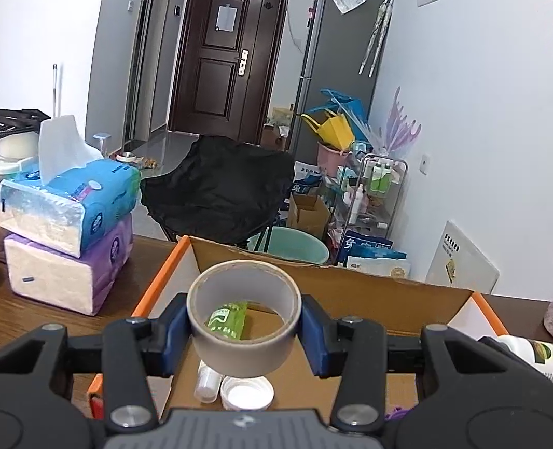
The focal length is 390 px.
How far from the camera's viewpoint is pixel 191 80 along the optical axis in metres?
4.347

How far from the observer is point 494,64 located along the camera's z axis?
1204 millimetres

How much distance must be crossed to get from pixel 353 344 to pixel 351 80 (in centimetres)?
296.0

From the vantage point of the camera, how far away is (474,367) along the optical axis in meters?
0.084

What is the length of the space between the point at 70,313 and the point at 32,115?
21.2cm

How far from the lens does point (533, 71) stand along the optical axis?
0.961 meters

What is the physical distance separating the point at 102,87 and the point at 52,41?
1.786 ft

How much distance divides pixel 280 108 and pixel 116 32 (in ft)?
7.415

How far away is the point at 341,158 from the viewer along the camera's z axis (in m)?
2.465

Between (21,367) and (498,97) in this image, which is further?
(498,97)

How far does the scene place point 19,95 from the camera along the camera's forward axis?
2.248 m

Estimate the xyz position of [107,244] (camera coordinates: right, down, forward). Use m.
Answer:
(-0.169, 0.022, 0.362)

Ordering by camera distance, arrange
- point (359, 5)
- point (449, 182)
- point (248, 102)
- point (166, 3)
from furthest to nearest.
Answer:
1. point (248, 102)
2. point (166, 3)
3. point (359, 5)
4. point (449, 182)

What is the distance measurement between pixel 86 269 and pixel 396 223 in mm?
1862

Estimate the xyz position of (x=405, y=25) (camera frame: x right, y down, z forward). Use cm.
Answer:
(86.8, -128.2, 219.3)

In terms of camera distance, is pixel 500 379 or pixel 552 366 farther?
pixel 552 366

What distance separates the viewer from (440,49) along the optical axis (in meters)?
1.676

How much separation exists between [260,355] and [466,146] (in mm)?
1514

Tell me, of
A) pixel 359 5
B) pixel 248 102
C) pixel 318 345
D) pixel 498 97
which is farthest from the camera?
pixel 248 102

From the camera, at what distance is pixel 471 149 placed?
134.5cm

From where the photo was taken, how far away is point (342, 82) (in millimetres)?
2785

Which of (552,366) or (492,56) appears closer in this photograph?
(552,366)

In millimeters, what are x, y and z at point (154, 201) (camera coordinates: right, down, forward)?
(-473, -89, 1462)
